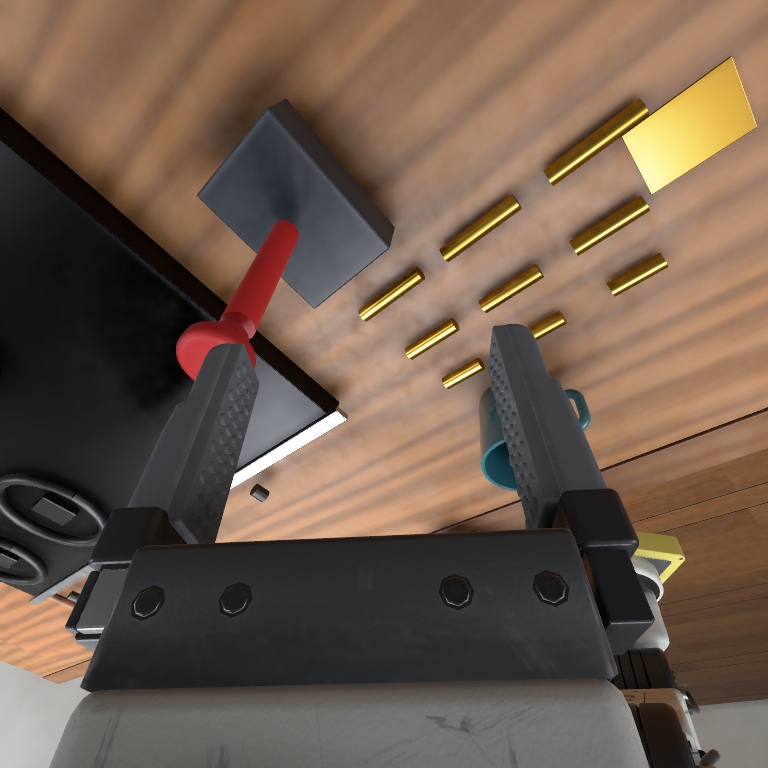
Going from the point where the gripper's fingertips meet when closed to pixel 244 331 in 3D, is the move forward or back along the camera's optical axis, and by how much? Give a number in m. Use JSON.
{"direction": "forward", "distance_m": 0.129}

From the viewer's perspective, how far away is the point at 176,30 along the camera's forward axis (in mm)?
354

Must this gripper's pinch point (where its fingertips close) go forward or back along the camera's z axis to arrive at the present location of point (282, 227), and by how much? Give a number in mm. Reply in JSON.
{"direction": "forward", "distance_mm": 219}

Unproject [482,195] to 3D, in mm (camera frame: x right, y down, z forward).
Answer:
(89, -171, 405)

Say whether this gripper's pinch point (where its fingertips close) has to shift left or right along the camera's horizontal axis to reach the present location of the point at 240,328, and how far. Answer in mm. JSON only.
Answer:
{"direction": "left", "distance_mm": 78}

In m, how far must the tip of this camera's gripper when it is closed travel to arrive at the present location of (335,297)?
0.373

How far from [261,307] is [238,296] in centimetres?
1.5

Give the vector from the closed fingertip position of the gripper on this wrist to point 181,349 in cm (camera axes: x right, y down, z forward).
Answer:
(-10.4, -1.0, 10.8)

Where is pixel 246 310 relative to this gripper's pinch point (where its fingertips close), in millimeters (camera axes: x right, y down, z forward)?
(-78, -36, 138)

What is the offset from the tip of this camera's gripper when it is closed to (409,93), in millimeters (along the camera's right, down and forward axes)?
(25, -228, 233)

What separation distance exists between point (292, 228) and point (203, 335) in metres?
0.161

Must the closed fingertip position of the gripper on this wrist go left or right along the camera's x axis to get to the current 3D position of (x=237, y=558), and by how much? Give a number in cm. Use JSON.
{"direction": "left", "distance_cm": 1.8}

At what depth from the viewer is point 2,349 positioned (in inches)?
21.81

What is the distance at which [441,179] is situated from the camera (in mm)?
401

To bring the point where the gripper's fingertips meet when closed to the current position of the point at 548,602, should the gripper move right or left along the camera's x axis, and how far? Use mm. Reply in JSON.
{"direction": "right", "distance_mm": 26}

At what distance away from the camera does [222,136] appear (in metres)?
0.400

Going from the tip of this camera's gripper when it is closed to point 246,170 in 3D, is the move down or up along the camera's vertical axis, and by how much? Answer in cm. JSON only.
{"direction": "up", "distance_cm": 16.5}

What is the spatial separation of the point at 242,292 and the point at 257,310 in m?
0.016

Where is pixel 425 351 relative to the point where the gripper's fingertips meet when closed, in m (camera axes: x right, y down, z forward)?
(0.051, -0.029, 0.376)

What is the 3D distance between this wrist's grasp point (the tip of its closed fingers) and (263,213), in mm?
305
